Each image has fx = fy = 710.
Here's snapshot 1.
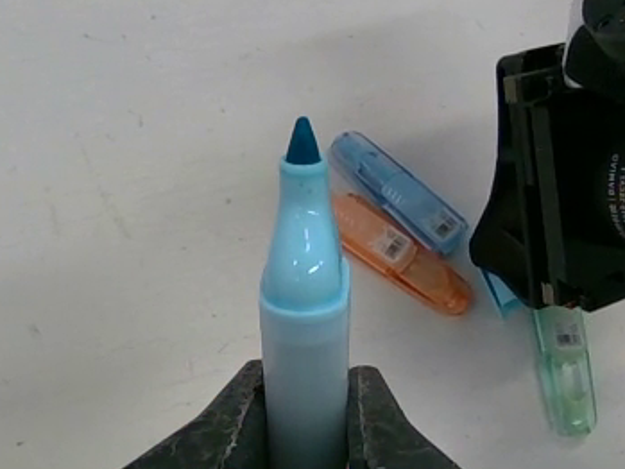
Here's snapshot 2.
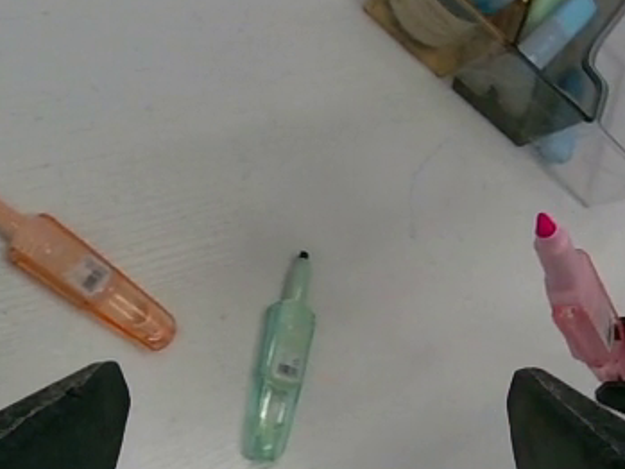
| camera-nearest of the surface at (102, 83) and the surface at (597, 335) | surface at (597, 335) |
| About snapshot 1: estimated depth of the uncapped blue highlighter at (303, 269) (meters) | 0.105 |
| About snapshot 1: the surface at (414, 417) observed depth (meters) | 0.335 |
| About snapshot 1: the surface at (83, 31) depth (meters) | 0.395 |
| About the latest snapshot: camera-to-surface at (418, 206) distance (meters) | 0.456 |
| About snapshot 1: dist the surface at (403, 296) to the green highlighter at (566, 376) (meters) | 0.092 |
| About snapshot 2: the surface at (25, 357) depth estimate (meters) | 0.317 |
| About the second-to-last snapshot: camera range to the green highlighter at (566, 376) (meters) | 0.344 |
